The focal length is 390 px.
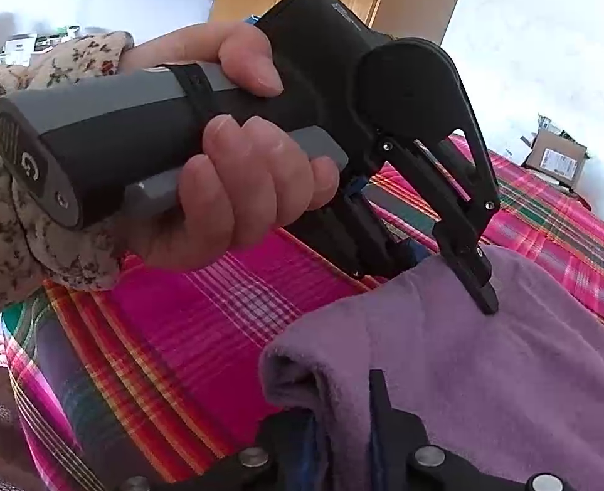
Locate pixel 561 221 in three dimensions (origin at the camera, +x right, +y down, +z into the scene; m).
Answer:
(0.370, -0.043, 0.464)

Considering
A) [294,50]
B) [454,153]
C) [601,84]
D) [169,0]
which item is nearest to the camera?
[294,50]

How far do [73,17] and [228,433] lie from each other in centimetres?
152.1

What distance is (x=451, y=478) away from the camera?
0.202 ft

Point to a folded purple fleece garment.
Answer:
(520,392)

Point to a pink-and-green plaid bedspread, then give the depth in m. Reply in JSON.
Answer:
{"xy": [194, 336], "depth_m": 0.177}

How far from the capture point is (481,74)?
133.0cm

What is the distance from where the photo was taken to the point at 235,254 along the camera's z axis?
0.237 metres

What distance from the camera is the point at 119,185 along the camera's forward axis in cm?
9.4

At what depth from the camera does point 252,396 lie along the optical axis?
0.157m

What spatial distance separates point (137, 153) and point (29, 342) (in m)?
0.135

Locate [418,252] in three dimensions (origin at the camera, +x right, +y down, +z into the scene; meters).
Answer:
(0.070, 0.004, 0.226)

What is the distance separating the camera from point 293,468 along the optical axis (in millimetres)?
73

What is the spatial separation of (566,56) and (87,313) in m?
1.603

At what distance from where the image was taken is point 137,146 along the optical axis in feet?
0.305

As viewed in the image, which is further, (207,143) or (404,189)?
(404,189)

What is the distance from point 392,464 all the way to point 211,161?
0.297ft

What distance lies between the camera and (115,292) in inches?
7.38

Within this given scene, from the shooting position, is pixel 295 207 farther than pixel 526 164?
No
